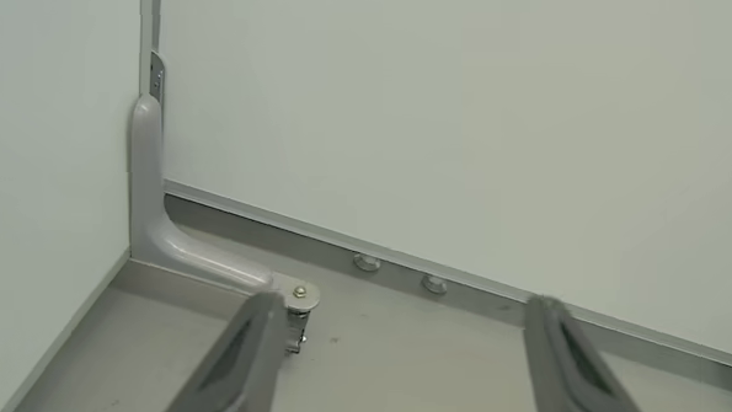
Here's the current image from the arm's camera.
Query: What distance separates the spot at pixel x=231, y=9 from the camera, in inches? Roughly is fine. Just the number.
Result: 25
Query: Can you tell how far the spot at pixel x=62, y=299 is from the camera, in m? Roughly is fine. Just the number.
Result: 0.51
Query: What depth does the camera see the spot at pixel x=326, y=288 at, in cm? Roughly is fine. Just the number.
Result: 79
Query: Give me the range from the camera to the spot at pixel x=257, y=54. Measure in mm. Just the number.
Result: 646
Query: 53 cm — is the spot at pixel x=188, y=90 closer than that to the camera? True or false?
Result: false
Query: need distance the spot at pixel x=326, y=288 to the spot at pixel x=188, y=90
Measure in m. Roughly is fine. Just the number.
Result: 0.29
